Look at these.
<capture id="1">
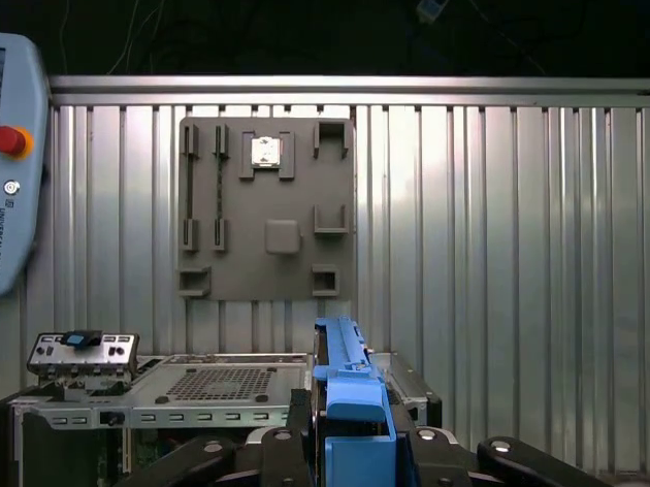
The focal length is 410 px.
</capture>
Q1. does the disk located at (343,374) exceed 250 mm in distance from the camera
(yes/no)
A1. no

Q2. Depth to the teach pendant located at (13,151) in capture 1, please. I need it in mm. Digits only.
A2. 440

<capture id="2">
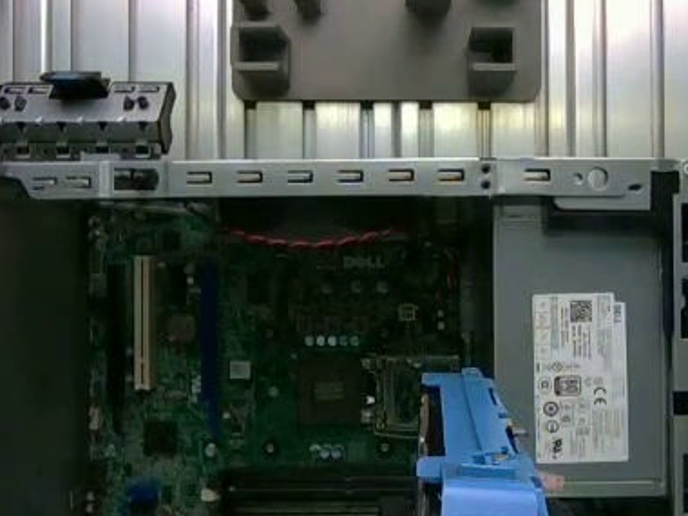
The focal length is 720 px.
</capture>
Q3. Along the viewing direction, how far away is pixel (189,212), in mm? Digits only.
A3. 482

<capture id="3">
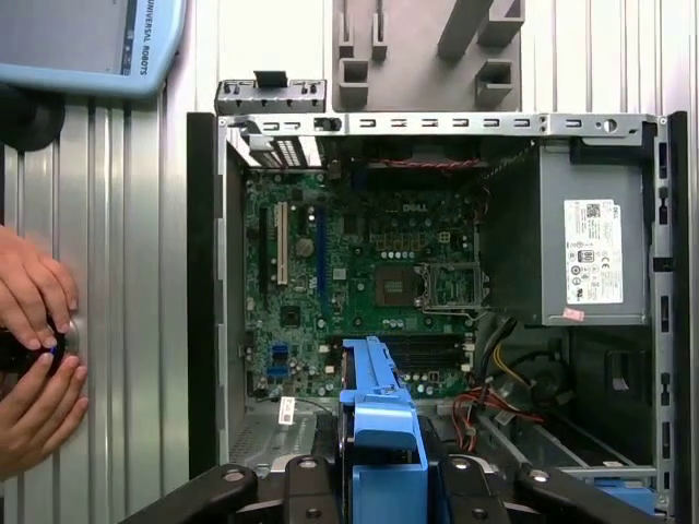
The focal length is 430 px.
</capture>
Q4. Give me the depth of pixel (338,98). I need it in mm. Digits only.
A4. 471

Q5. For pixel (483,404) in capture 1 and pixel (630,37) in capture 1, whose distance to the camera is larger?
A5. pixel (630,37) in capture 1

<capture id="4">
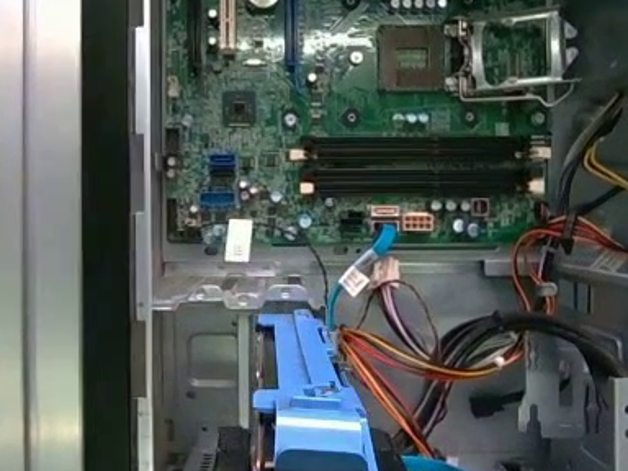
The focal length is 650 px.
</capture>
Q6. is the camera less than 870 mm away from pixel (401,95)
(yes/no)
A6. yes

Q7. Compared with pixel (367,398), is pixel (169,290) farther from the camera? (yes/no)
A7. no

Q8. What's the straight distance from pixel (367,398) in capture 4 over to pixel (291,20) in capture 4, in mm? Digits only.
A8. 251

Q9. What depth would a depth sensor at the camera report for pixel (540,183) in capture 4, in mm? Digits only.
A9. 399

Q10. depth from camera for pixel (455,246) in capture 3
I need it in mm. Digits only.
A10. 461

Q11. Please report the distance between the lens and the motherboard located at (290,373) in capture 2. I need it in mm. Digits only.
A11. 474

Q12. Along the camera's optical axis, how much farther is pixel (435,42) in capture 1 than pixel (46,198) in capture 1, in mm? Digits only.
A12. 868

